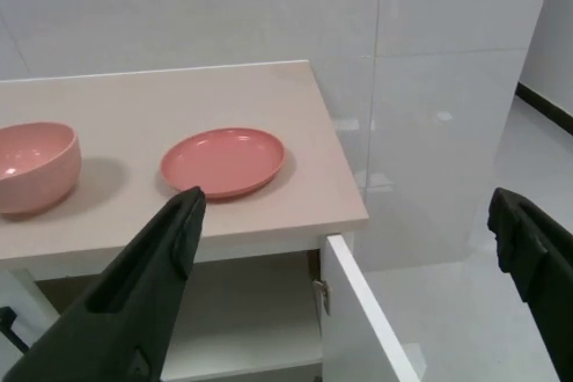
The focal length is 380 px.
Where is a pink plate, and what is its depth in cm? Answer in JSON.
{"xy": [228, 160], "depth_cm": 55.7}
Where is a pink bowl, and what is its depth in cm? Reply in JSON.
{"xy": [17, 162], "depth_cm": 50.7}
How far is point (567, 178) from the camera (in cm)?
172.3
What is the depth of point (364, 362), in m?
0.424
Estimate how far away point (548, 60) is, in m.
2.040
